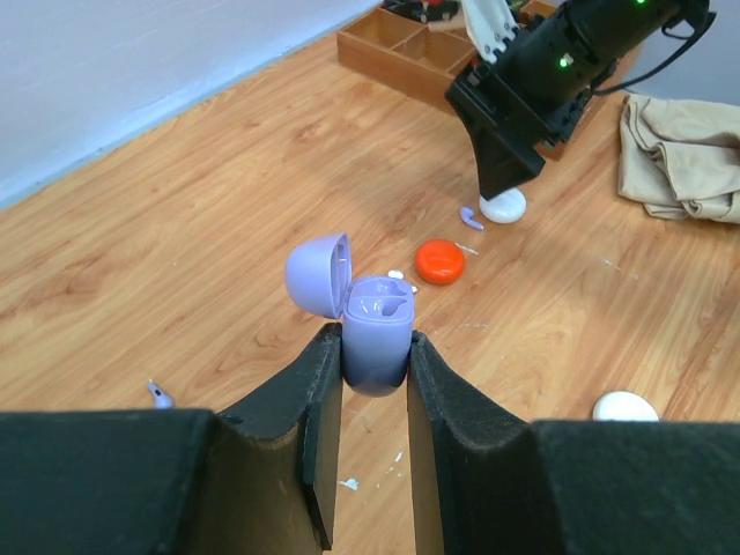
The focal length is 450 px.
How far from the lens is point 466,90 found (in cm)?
34.2

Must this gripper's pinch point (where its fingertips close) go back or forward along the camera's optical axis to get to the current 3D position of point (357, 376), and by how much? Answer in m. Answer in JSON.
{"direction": "back", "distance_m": 0.022}

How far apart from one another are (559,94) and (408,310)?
0.283 metres

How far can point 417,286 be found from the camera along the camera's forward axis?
1.452 feet

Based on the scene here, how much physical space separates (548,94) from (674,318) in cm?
25.0

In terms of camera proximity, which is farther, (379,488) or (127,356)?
(127,356)

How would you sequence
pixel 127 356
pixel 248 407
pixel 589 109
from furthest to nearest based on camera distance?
pixel 589 109
pixel 127 356
pixel 248 407

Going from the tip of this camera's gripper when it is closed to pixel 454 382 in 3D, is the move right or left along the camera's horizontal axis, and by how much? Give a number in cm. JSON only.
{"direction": "right", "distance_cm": 1.8}

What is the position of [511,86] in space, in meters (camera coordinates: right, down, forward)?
(0.102, -0.148, 0.340)

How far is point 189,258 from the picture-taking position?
0.459 m

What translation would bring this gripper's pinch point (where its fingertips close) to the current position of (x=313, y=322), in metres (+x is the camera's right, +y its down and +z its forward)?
(-0.058, 0.019, 0.270)

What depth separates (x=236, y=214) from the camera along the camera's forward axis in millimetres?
493

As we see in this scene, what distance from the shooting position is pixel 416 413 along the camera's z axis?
103 mm

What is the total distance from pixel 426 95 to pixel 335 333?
1.770 feet

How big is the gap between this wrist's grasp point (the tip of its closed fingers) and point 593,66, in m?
0.275

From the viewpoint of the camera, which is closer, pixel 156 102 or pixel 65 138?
pixel 65 138

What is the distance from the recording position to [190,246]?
1.532 ft

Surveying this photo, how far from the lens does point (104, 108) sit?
0.550 m

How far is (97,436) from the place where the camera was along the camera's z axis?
0.033 meters

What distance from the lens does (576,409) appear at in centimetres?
37.5

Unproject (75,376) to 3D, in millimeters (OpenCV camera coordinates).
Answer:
(-261, 82, 387)

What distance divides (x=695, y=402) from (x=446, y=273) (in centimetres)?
23.8

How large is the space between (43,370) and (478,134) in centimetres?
42.3

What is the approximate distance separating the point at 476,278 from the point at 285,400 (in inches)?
15.07

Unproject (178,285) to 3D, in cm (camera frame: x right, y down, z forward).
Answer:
(-19.4, 0.3, 44.1)

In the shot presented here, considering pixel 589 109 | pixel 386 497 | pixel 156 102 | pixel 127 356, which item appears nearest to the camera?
pixel 386 497

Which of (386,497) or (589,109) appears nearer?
(386,497)
